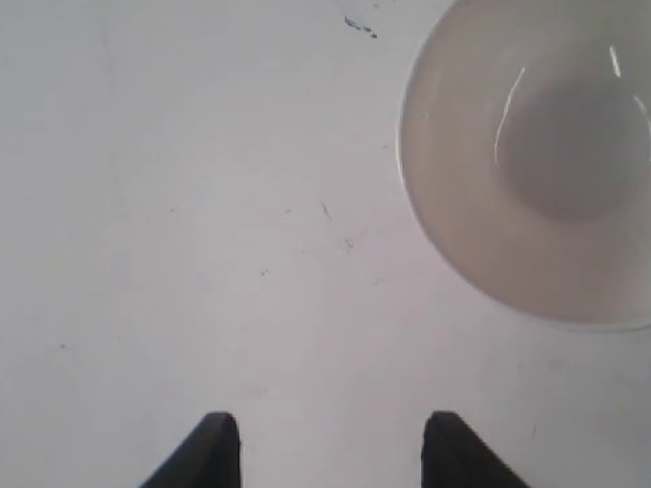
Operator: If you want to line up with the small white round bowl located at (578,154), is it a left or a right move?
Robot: right
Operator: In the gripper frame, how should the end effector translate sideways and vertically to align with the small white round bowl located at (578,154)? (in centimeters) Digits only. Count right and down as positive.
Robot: (8.9, -3.3)
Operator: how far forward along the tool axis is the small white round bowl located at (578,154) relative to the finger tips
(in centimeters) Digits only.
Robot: 13.3
